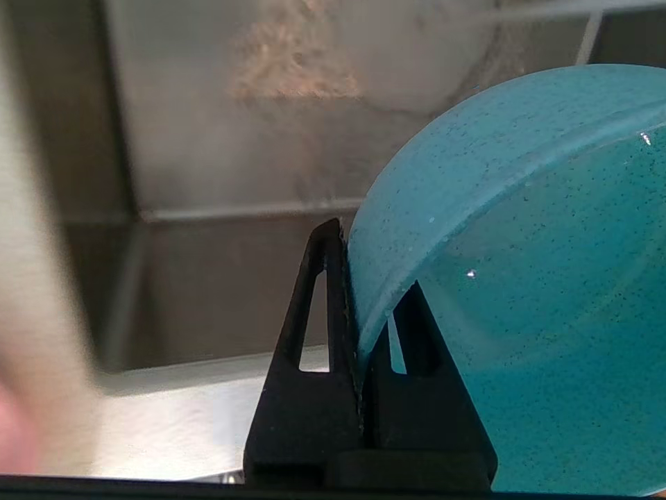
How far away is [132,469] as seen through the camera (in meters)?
0.308

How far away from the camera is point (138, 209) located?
433mm

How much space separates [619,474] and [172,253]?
0.360 meters

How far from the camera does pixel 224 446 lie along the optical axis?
32.7 cm

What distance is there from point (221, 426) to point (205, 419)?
0.56 inches

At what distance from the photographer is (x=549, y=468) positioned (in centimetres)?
14.3

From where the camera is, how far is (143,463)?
1.011 ft

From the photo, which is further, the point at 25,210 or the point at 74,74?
the point at 74,74

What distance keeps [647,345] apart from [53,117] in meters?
0.272

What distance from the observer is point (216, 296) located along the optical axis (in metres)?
0.360

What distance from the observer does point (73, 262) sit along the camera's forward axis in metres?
0.237

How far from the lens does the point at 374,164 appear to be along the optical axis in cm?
51.0

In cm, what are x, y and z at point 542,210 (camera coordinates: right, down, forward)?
(6.6, -1.3, 14.7)

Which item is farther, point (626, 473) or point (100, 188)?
point (100, 188)

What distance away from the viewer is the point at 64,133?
0.235m

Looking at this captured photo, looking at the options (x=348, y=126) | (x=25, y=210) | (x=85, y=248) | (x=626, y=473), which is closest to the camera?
(x=626, y=473)

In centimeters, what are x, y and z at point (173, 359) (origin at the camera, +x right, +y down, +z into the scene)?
(-10.9, 7.4, 30.0)

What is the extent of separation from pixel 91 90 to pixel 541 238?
0.959 feet

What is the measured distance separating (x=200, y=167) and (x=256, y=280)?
139 millimetres

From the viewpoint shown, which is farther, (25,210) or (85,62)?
(85,62)

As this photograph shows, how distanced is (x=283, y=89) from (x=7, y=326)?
0.315 m

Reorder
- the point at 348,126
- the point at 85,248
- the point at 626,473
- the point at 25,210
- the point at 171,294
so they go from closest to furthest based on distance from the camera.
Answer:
the point at 626,473 → the point at 25,210 → the point at 85,248 → the point at 171,294 → the point at 348,126

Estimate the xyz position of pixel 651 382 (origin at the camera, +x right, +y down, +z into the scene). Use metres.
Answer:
(0.099, 0.041, 0.147)
